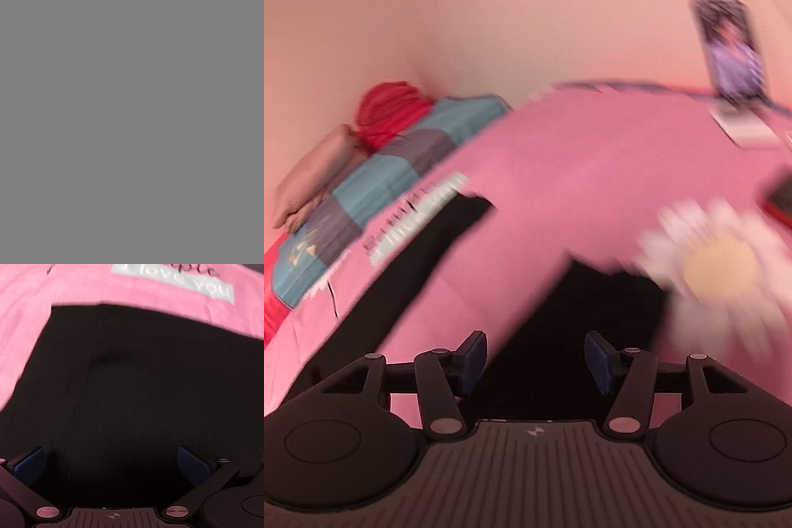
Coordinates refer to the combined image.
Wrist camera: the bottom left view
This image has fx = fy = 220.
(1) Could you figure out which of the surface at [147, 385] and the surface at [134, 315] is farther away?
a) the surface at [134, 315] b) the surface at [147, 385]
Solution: a) the surface at [134, 315]
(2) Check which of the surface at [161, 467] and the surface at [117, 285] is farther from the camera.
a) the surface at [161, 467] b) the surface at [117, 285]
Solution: b) the surface at [117, 285]
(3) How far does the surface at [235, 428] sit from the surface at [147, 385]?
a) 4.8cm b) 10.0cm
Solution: b) 10.0cm
